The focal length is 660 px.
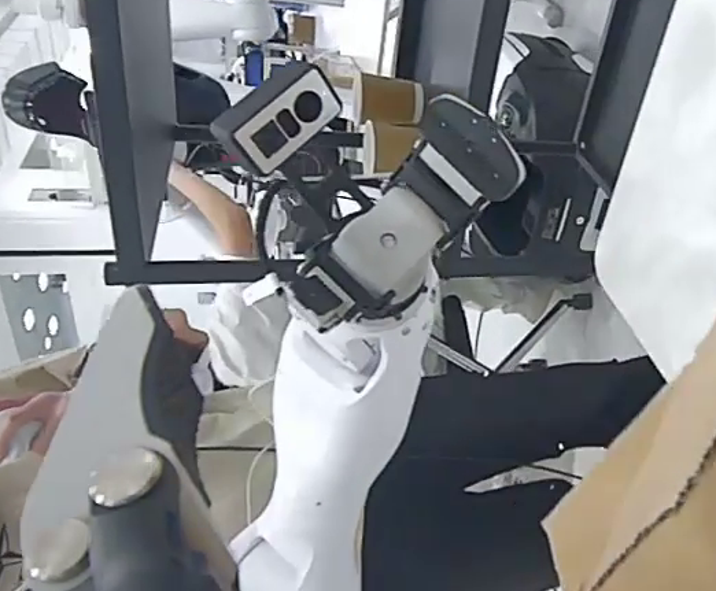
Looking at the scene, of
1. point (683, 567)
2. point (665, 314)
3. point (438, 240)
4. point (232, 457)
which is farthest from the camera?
point (232, 457)

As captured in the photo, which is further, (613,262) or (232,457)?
(232,457)

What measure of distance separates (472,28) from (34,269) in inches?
198.67

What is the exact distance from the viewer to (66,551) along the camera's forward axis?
87 millimetres

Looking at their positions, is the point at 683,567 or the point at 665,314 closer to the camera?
the point at 683,567

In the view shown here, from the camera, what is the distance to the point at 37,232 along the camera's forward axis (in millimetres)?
5050

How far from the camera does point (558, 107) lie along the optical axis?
1.25 m

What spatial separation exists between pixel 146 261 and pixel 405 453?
1.446ft

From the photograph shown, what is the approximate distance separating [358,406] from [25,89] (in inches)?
54.77

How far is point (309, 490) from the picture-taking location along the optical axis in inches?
21.75

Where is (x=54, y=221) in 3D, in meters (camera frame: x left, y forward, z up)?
(2.075, 5.060, 0.516)

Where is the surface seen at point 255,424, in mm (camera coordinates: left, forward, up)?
(128, 911, -162)

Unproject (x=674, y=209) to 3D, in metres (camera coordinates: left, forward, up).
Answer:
(-0.253, 0.504, 0.065)

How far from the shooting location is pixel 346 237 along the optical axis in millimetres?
357

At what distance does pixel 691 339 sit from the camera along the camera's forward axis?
1.598 feet

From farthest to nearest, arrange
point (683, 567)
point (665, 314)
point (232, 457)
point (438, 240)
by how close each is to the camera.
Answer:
point (232, 457) → point (665, 314) → point (438, 240) → point (683, 567)

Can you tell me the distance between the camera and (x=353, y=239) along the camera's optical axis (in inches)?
14.06

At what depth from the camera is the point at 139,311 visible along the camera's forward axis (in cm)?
11.5

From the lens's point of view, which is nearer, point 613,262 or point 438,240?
point 438,240

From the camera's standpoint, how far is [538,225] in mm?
1399

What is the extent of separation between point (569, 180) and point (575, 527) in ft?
3.41

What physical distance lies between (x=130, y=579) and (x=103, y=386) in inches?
1.36

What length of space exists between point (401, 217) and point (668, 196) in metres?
0.28
